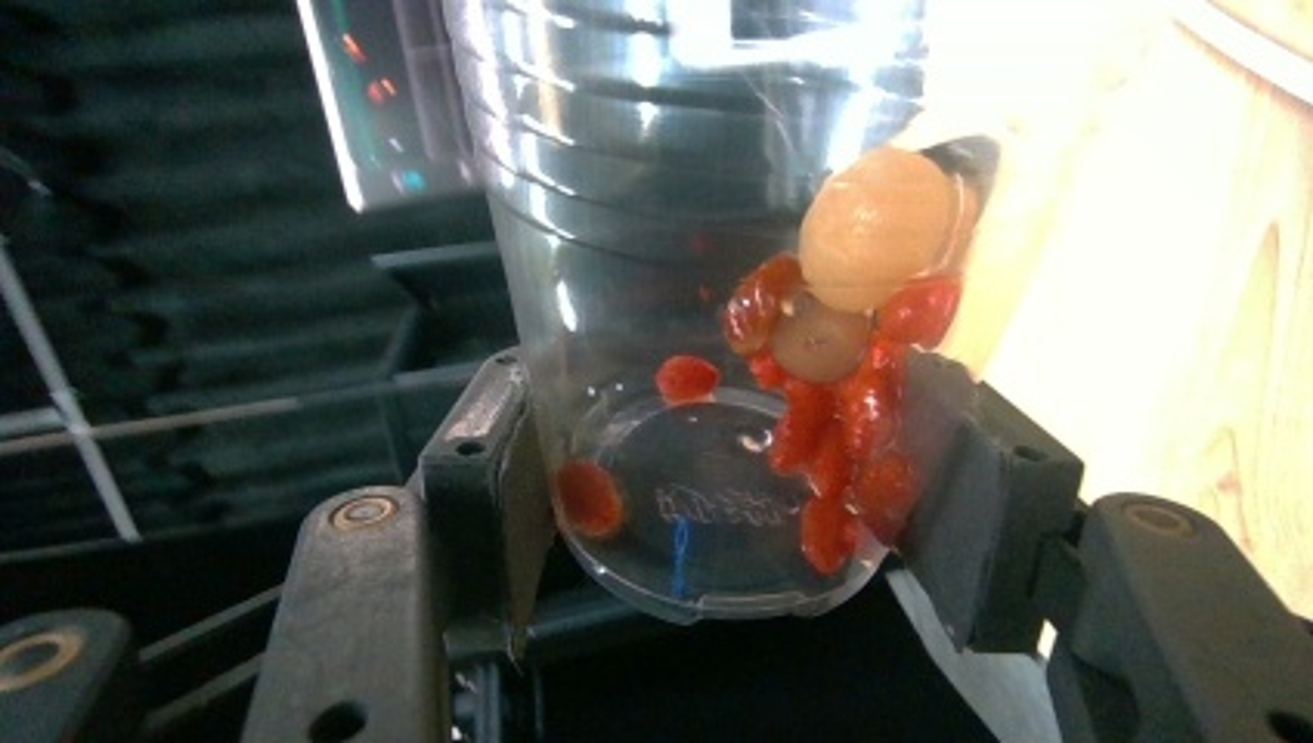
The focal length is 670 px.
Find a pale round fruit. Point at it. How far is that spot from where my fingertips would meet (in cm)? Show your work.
Where the fingertips would meet: pixel (717, 410), depth ≈ 11.2 cm
Pale round fruit: pixel (877, 224), depth ≈ 6.2 cm
Forward = object depth - fingertip depth = 6.2 - 11.2 = -5.0 cm
Right of the fingertips ≈ 1.0 cm
Down from the fingertips ≈ -2.0 cm
Total distance = sqrt(forward^2 + right^2 + down^2) = sqrt((-5.0)^2 + 1.0^2 + (-2.0)^2) = 5.5 cm
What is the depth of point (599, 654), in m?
1.308
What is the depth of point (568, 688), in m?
1.253
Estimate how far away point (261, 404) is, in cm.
192.4
